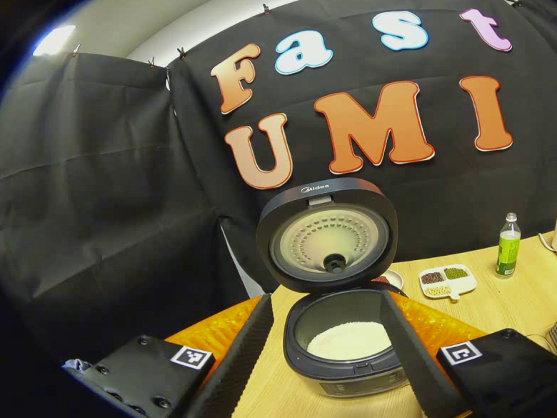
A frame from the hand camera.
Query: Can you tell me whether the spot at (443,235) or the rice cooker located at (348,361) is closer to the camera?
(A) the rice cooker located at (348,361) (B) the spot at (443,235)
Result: A
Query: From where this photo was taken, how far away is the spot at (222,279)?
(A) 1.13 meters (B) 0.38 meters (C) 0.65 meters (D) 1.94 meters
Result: A
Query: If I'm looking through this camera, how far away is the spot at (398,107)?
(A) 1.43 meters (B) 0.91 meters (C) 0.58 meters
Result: C
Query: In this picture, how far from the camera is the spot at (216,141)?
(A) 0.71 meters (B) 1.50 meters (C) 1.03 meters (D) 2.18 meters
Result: C
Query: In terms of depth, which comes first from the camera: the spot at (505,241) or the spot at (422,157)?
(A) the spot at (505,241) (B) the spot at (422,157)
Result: A
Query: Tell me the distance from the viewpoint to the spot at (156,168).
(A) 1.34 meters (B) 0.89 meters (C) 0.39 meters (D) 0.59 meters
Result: B
